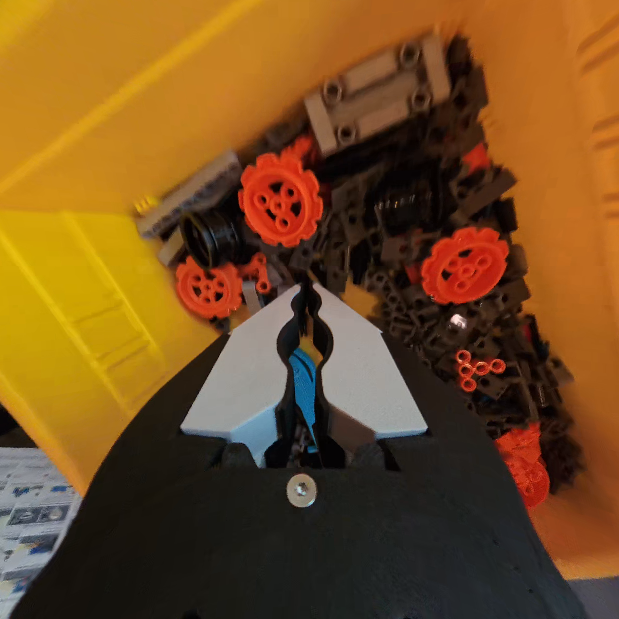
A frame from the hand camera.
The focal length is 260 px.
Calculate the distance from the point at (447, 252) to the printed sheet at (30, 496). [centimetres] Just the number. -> 127.3
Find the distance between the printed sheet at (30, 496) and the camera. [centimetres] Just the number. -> 78.7
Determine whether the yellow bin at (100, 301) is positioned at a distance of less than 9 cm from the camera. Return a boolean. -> False
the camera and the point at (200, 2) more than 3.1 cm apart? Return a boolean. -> True
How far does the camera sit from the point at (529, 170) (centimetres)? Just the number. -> 10.8
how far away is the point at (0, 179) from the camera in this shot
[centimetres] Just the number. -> 8.3
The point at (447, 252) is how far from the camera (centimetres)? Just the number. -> 12.2
